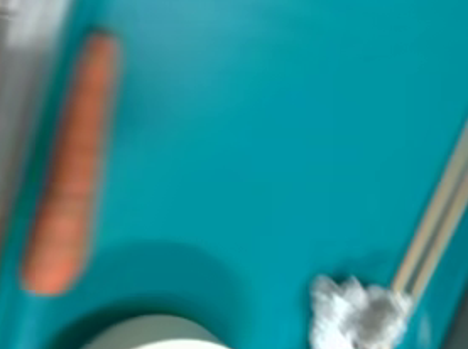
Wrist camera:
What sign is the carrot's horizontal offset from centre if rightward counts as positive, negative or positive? negative
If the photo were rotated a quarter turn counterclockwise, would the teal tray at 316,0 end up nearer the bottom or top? top
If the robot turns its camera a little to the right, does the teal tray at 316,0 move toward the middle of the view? yes
